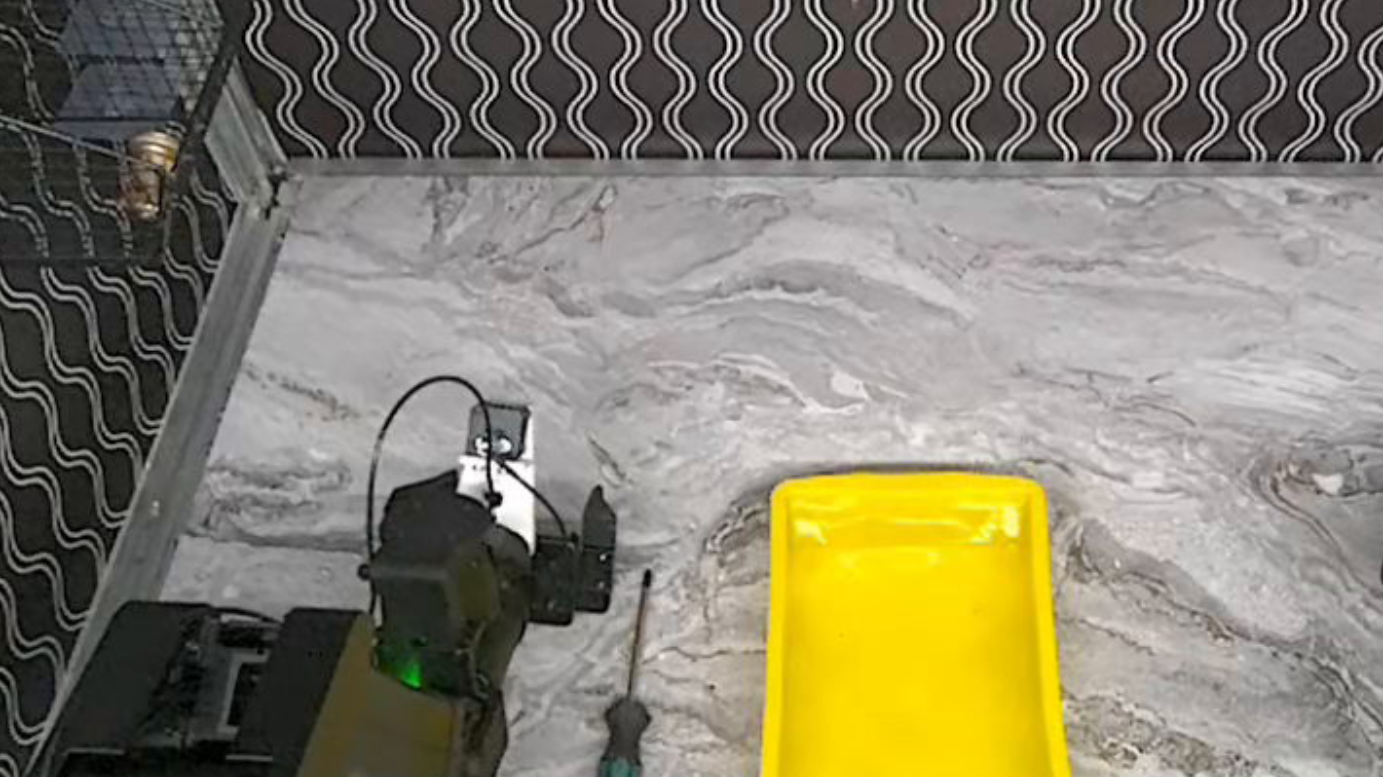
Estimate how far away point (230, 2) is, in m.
1.130
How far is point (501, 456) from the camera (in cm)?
83.1
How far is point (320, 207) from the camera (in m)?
1.214
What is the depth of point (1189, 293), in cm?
115.3
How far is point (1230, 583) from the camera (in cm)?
99.1
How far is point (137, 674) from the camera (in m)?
0.522
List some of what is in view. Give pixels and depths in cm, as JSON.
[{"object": "yellow plastic bin", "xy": [918, 694], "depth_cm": 92.7}, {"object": "black wire mesh basket", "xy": [67, 41], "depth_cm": 92.5}]
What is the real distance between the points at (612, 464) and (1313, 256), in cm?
58.2
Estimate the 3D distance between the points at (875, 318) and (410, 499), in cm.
43.8
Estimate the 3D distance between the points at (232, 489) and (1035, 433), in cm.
57.7
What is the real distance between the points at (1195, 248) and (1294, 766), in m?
0.435
